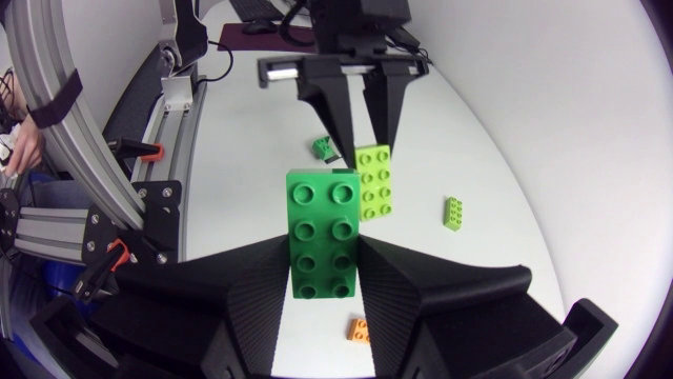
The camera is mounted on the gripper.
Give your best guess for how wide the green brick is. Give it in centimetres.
3.0cm.
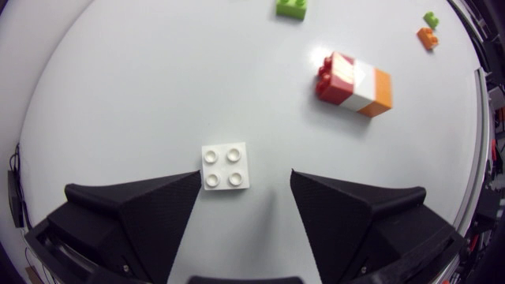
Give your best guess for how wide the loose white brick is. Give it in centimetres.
3.1cm.
